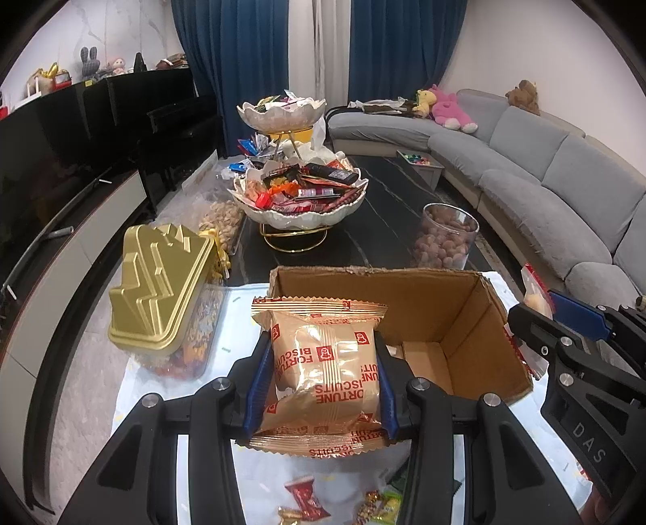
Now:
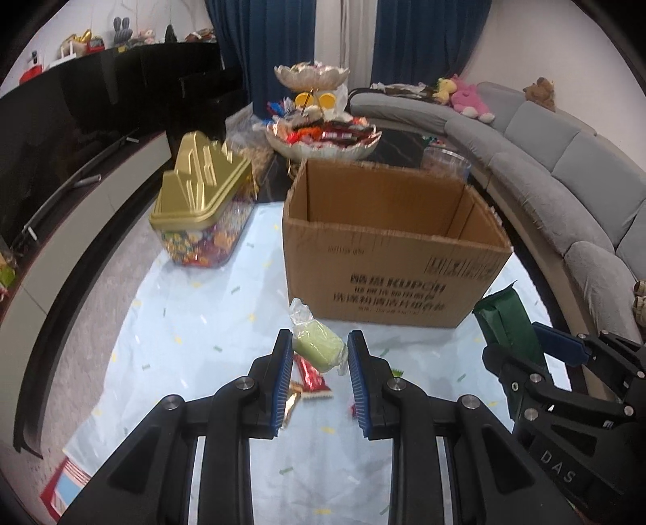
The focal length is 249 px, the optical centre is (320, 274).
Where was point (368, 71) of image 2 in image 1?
[345, 86]
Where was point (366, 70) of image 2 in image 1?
[343, 85]
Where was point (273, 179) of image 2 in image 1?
[247, 243]
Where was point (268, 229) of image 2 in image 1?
[245, 324]
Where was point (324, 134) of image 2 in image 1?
[300, 192]
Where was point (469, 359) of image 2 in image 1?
hidden
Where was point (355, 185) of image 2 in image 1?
[342, 294]
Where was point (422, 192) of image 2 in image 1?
[427, 292]
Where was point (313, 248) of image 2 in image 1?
hidden
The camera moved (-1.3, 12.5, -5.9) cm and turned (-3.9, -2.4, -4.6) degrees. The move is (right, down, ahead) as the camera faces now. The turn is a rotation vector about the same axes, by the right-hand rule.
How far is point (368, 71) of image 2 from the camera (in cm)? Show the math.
In image 1: (345, 86)
Lens distortion: too large to triangulate
Depth by eye ≈ 186.7 cm
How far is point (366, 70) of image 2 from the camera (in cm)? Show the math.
In image 1: (343, 85)
Lens distortion: too large to triangulate
Depth by eye ≈ 185.9 cm
